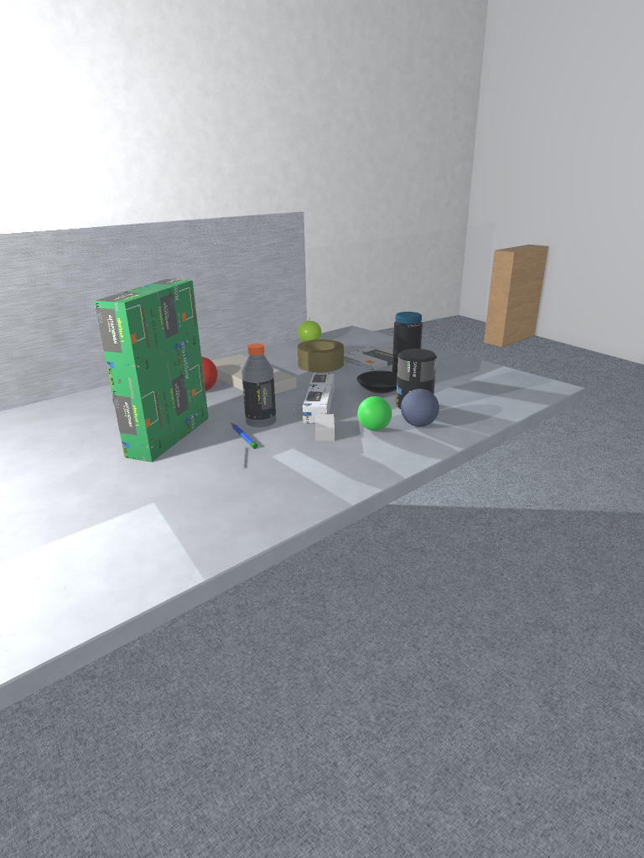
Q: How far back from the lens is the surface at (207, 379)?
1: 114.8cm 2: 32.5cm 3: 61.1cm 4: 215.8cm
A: 1
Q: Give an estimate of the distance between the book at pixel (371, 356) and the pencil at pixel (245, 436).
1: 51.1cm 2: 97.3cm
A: 1
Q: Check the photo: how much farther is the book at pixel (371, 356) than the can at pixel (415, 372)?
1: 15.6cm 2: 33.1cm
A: 2
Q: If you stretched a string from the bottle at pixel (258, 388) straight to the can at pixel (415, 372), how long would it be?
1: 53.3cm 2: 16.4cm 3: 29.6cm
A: 3
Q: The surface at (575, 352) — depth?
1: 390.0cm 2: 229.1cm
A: 1
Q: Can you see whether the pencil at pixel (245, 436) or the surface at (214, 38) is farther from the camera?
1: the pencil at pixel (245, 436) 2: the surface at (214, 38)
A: 2
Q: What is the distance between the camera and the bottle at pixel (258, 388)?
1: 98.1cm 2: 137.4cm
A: 1
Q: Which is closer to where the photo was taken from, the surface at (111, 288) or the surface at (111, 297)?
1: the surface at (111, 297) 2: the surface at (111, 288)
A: 1
